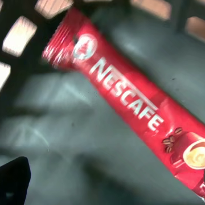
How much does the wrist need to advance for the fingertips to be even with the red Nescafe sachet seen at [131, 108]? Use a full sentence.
Only counting the approach direction, the red Nescafe sachet seen at [131, 108] is forward of the fingertip plane by 0.020 m.

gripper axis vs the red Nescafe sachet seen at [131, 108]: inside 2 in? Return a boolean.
true

